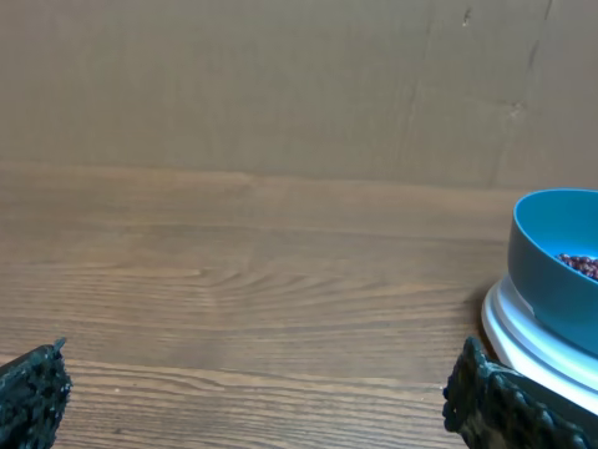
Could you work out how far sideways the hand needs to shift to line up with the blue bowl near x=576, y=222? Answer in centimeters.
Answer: Right 27.8 centimeters.
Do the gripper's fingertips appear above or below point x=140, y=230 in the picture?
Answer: Below.
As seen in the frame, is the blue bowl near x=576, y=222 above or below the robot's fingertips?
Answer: Above.
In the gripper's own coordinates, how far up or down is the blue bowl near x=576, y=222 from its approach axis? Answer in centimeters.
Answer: Down 8.3 centimeters.
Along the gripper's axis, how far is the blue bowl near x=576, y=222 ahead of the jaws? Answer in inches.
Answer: Roughly 10.0 inches.
